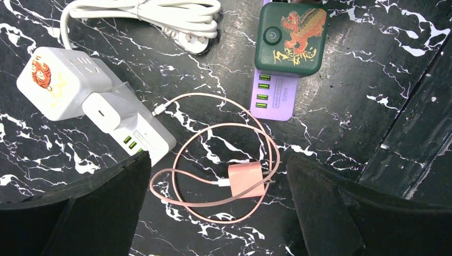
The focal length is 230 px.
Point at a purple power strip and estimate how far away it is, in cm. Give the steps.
Pixel: (273, 87)
Endpoints: (252, 92), (294, 98)
Apparent size = sqrt((294 - 252)^2 + (98 - 92)^2) = 42 px
Actual size: about 4.8 cm
Distance = focal length * actual size / apparent size = 230 * 4.8 / 42 = 26.3 cm
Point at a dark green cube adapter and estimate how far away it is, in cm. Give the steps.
Pixel: (292, 22)
Endpoints: (258, 35), (324, 43)
Apparent size = sqrt((324 - 258)^2 + (43 - 35)^2) = 66 px
Actual size: about 5.5 cm
Distance = focal length * actual size / apparent size = 230 * 5.5 / 66 = 19.2 cm
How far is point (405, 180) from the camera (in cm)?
29.6
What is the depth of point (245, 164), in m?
0.302
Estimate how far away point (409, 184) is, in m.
0.296
